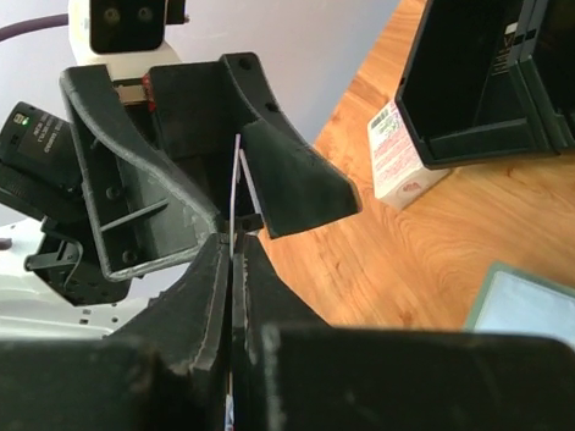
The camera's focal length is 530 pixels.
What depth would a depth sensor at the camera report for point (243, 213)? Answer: 28.1 cm
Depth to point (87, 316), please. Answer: 47.3 cm
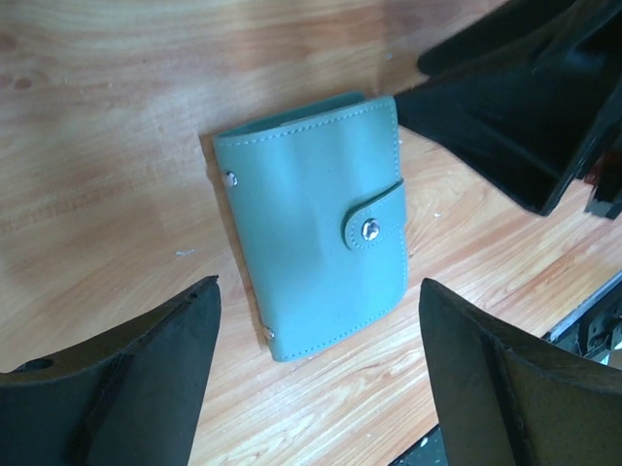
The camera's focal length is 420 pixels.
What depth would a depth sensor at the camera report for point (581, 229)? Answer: 34.4 cm
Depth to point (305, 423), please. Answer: 22.5 cm
